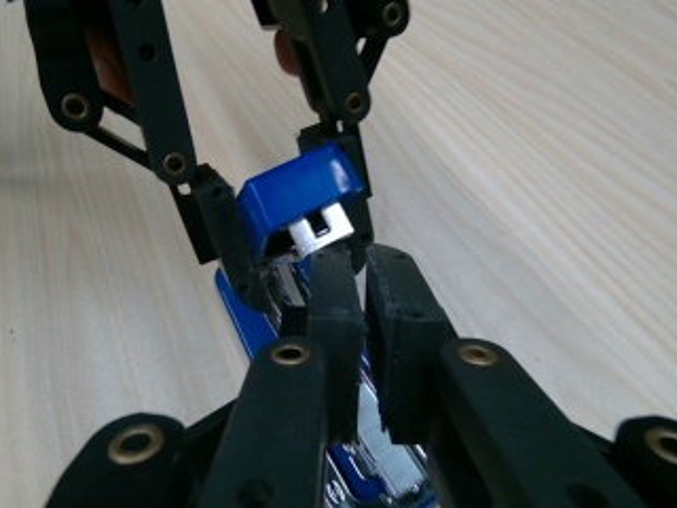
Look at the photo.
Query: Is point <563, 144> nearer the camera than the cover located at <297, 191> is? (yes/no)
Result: no
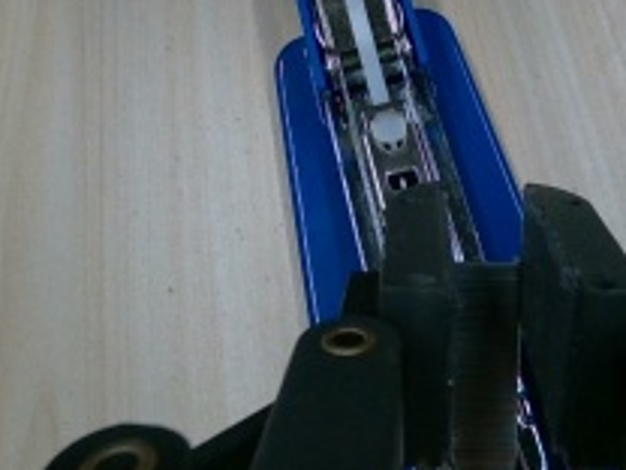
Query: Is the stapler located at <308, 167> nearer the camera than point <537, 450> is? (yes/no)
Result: no
